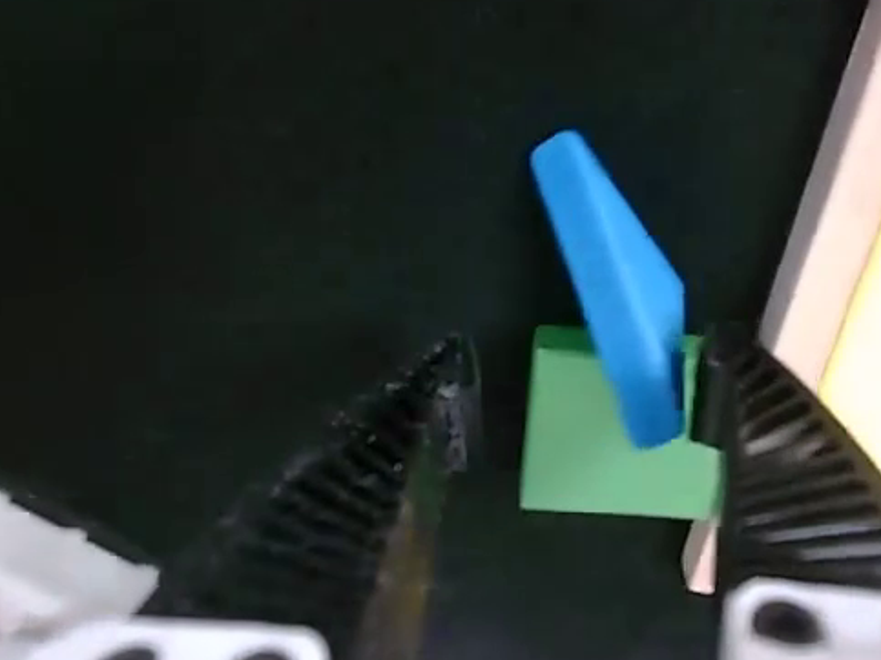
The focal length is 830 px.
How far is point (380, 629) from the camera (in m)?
0.09
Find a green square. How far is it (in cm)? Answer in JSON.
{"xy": [580, 464], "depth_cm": 14.3}
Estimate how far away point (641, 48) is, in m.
0.12
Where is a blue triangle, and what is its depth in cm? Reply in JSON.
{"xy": [630, 290], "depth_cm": 12.1}
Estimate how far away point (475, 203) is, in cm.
13.3
